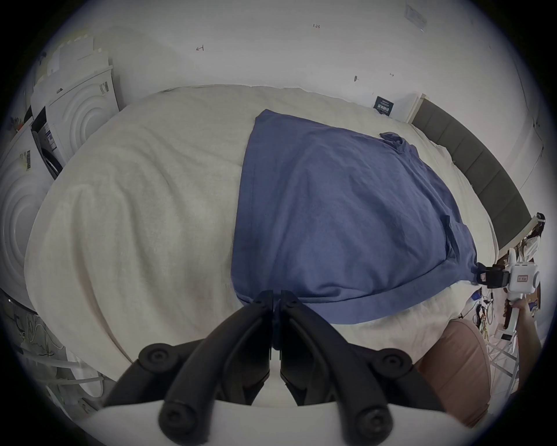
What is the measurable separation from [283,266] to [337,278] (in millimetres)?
67

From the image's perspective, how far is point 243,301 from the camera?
0.498 ft

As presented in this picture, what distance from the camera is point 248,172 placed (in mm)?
250

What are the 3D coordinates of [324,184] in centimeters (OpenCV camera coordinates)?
(7.5, -6.5, 26.2)

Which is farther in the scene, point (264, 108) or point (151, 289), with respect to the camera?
point (264, 108)

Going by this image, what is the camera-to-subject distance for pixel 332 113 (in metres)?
0.51

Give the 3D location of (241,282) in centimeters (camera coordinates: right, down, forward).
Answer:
(-3.9, 6.2, 16.4)

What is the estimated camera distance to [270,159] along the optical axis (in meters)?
0.28

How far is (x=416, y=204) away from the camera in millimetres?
294

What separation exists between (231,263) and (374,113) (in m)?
1.13

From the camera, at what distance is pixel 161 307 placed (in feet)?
0.43

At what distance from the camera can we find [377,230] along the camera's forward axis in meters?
0.23

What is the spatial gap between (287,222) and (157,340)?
212mm

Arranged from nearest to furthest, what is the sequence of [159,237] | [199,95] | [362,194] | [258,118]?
[159,237] → [362,194] → [258,118] → [199,95]

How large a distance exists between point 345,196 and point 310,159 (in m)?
0.10

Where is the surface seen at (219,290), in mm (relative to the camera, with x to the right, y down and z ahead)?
(-62, 70, 156)

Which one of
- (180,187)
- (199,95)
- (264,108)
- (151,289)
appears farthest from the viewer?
(199,95)

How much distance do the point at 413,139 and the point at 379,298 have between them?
90.0cm

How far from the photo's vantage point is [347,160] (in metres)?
0.32

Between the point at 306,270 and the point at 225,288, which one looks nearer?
the point at 225,288

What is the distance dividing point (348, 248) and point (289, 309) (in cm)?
15.0

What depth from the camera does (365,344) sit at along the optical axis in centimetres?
13.7
